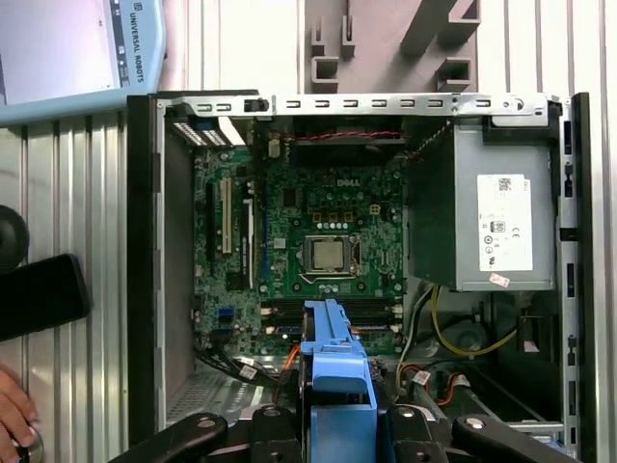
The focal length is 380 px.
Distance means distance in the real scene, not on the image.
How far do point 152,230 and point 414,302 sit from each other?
305 millimetres

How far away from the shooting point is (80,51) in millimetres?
437

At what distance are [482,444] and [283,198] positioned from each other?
1.210ft

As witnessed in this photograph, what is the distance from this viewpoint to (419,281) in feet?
1.50

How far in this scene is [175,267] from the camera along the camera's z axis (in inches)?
15.29

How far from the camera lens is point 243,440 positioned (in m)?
0.10

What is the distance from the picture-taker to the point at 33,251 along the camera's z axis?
46.2cm

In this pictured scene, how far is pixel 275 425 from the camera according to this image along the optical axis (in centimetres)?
10.2

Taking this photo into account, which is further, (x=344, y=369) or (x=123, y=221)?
(x=123, y=221)

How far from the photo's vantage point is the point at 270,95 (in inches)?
11.47

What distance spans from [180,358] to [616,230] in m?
0.53

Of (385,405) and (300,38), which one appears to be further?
(300,38)

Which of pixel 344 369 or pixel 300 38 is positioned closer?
pixel 344 369

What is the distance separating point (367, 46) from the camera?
17.99 inches

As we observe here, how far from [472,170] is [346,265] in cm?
18.3

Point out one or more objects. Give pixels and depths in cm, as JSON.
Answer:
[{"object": "motherboard", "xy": [322, 232], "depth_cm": 44.6}, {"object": "carrier", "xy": [335, 361], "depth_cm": 12.9}]

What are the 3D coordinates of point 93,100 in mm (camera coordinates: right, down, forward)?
(-248, -155, 434)

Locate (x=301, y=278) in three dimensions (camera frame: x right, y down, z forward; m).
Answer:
(-0.009, 0.049, 0.445)
